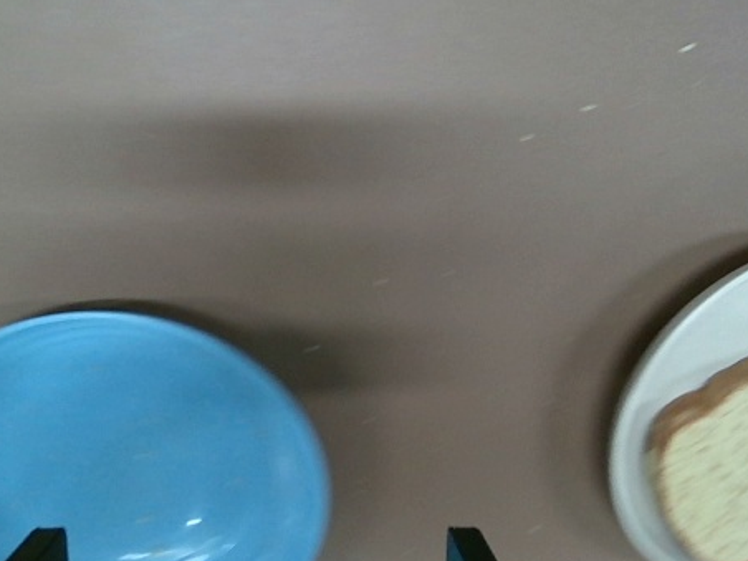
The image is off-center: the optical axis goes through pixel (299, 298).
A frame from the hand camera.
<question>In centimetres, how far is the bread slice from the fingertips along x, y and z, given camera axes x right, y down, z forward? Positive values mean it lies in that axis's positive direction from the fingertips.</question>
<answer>(23.3, 1.4, 15.9)</answer>
